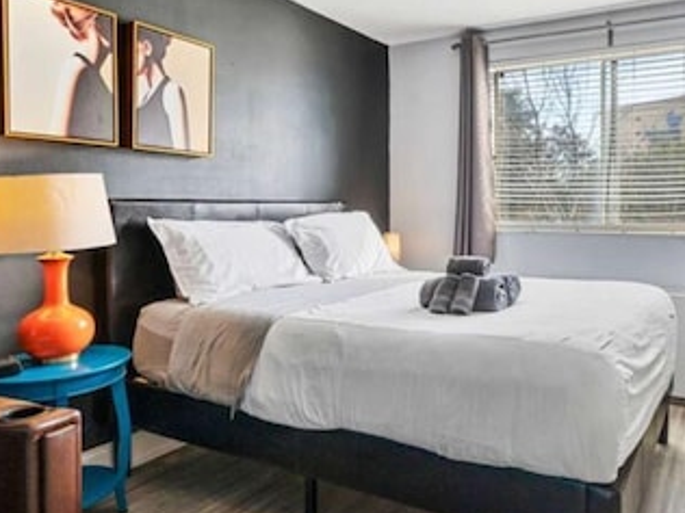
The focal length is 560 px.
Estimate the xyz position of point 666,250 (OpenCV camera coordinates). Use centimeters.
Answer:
(215, -4, 336)

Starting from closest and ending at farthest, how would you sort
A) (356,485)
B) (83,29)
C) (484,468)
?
(484,468) → (356,485) → (83,29)

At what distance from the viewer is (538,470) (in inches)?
62.4

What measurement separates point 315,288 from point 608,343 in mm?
1585

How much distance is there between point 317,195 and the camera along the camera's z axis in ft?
13.2

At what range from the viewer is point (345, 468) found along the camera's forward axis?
2.07 m

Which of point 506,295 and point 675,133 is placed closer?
point 506,295

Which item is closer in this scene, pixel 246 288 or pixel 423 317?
pixel 423 317

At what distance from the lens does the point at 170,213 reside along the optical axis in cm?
301

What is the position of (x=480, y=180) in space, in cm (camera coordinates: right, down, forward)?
(104, -57, 402)

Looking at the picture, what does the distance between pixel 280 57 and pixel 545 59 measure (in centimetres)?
186

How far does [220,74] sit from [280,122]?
1.71 feet

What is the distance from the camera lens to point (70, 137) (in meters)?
2.63

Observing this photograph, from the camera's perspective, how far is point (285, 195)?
12.4ft

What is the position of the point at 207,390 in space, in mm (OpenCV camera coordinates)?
(-495, 516, 2423)

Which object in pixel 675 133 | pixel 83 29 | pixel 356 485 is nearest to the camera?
pixel 356 485

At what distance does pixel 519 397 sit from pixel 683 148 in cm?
262

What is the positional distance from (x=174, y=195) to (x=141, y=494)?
1388 mm

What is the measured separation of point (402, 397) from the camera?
6.06ft

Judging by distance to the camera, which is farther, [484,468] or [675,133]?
[675,133]

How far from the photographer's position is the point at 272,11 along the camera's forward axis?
3.56 m

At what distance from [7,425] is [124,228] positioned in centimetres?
137

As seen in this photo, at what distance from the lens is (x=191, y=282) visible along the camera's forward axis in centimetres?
274
